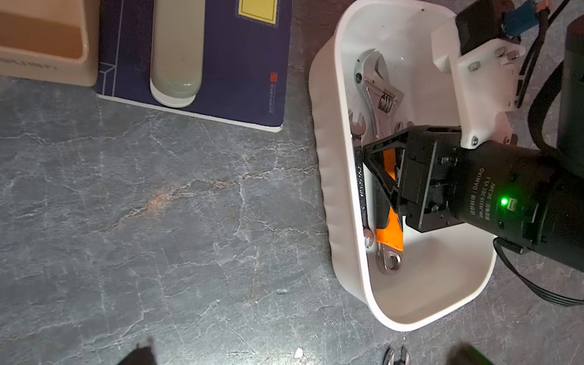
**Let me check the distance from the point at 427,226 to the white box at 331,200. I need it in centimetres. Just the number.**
7.9

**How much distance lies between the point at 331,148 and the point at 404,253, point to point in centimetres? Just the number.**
15.1

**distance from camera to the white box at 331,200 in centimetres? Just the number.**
26.0

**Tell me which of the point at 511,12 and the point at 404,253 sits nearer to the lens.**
point at 511,12

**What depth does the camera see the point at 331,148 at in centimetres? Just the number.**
24.2

